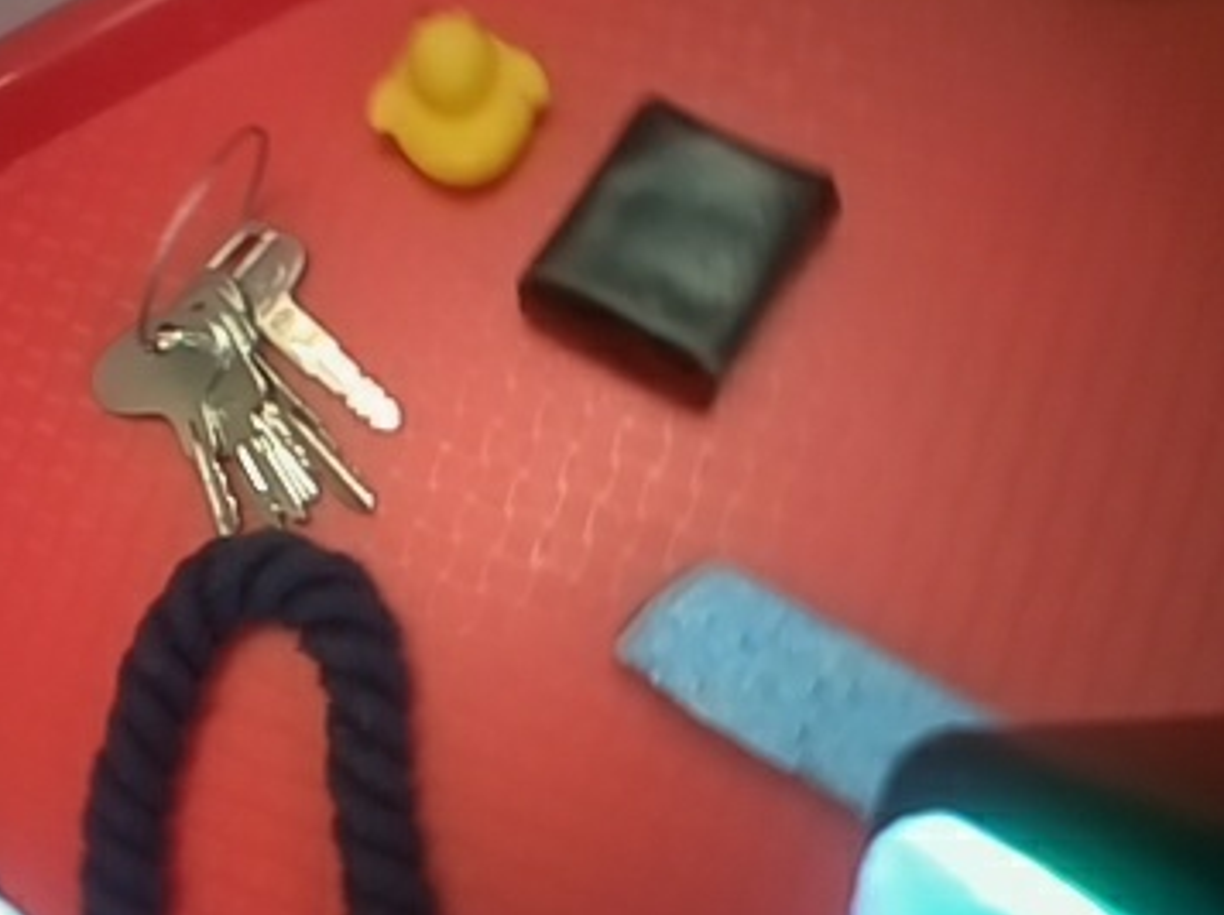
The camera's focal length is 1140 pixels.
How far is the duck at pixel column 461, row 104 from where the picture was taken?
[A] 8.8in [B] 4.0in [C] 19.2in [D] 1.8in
[A] 8.8in
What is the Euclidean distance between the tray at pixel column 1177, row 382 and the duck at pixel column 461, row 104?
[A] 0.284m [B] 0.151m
[B] 0.151m
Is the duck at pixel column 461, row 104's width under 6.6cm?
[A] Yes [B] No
[A] Yes
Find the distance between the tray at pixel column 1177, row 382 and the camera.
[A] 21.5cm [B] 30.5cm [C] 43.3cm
[A] 21.5cm
